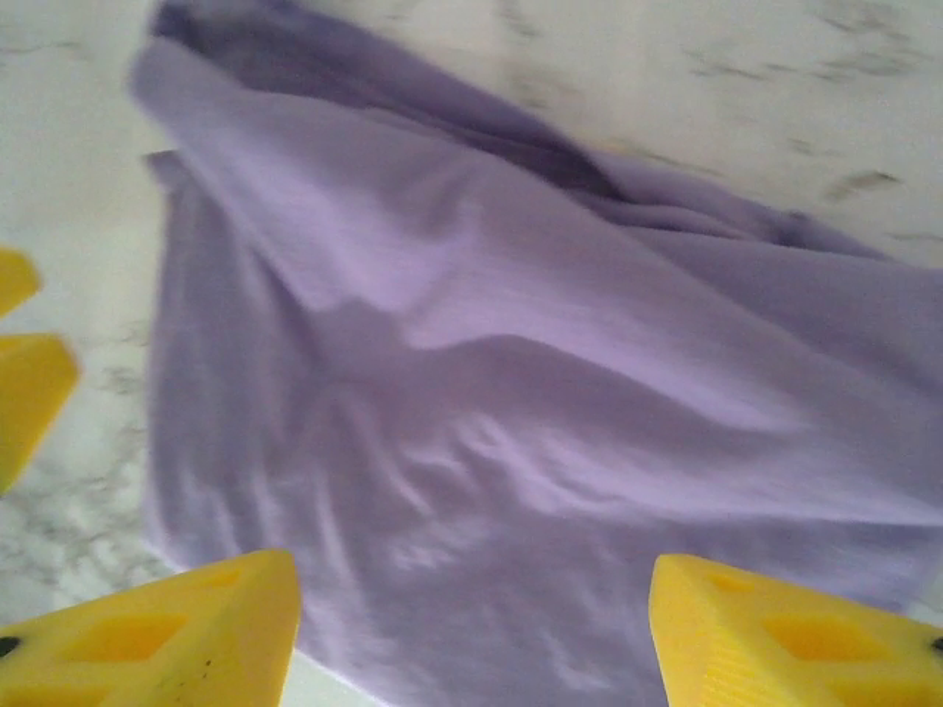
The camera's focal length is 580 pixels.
Q1. How far is the cloth located at column 482, row 364 beyond where the jaws currently end, along the gripper axis?
(1) 14 centimeters (2) 8 centimeters (3) 24 centimeters
A1. (2) 8 centimeters

